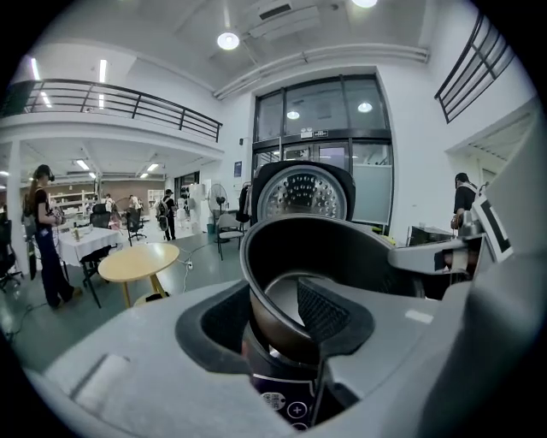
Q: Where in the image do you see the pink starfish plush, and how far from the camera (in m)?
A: Pink starfish plush not visible.
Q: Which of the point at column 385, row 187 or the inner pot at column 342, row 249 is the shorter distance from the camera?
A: inner pot at column 342, row 249
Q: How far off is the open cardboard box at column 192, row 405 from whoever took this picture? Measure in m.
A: Not in view.
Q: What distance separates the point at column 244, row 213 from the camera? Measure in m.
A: 3.11
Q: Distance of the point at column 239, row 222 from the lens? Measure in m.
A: 2.53
